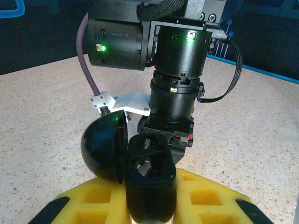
Straight-line distance, the black hinged shell near (x=149, y=182) to the open black case near (x=140, y=165): 15 mm.
The scene depth at the black hinged shell near (x=149, y=182) is 62 mm.
The open black case near (x=140, y=165) appears at a camera distance of 76 mm.
